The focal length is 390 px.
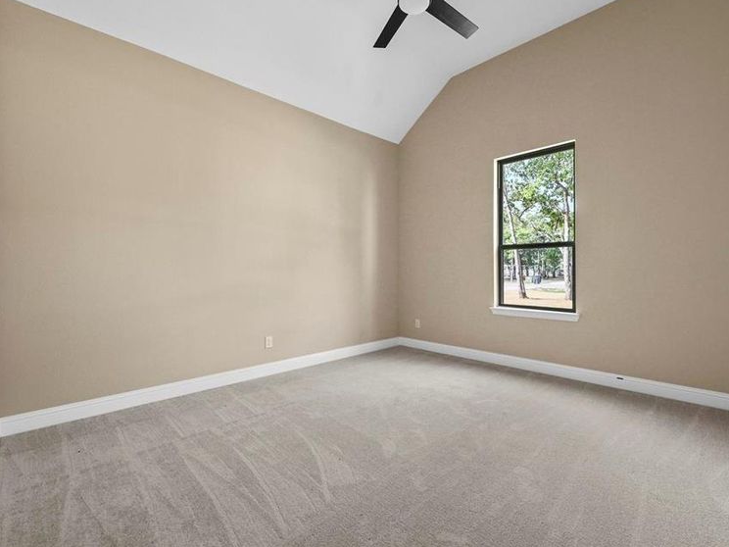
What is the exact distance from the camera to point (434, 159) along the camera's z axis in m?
4.94

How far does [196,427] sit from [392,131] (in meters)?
4.13

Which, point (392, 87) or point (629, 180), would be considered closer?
point (629, 180)

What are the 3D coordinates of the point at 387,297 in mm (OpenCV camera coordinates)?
(324, 328, 5291)

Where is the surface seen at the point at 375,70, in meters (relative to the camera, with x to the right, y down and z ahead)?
(0.13, -2.24, 4.22)

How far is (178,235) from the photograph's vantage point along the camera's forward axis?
3.39 m

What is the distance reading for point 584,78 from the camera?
3563 mm

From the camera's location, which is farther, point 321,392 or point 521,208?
point 521,208

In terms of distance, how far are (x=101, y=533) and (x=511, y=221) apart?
4176 millimetres

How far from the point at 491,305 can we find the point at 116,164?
3.83 metres

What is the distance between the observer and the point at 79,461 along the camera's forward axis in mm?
2304

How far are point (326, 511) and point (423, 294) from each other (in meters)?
3.52

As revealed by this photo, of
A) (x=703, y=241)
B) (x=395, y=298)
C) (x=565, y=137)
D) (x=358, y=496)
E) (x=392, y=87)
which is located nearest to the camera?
(x=358, y=496)

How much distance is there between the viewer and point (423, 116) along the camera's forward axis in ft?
16.5

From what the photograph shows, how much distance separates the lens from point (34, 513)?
6.00 ft

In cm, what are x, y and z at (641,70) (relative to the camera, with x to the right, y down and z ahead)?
(239, -176, 323)

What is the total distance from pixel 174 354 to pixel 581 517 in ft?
10.2

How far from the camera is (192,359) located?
3.47 metres

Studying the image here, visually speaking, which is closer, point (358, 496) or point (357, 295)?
point (358, 496)

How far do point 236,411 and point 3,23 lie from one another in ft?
10.2

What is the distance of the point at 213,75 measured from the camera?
3.57m

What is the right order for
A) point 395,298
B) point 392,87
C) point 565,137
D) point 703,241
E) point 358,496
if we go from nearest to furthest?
point 358,496 < point 703,241 < point 565,137 < point 392,87 < point 395,298

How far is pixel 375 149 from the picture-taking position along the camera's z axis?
16.7 ft
